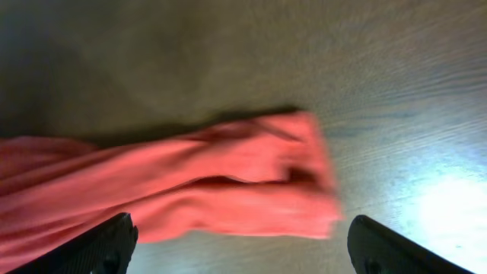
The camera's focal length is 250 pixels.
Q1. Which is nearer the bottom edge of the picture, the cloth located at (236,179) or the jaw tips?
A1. the jaw tips

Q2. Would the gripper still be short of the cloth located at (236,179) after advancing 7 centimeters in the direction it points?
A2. yep

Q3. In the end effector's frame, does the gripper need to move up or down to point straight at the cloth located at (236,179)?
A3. down

